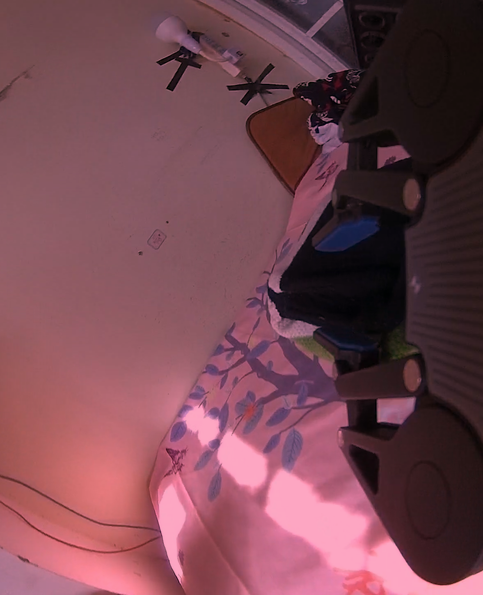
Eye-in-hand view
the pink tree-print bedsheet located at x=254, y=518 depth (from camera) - 24cm
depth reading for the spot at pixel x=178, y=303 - 54cm
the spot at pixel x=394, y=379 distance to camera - 7cm
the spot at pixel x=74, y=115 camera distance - 47cm
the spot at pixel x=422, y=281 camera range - 6cm
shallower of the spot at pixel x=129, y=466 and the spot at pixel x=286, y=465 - the spot at pixel x=286, y=465
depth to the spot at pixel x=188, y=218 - 56cm
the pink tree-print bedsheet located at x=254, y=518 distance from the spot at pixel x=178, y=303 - 38cm
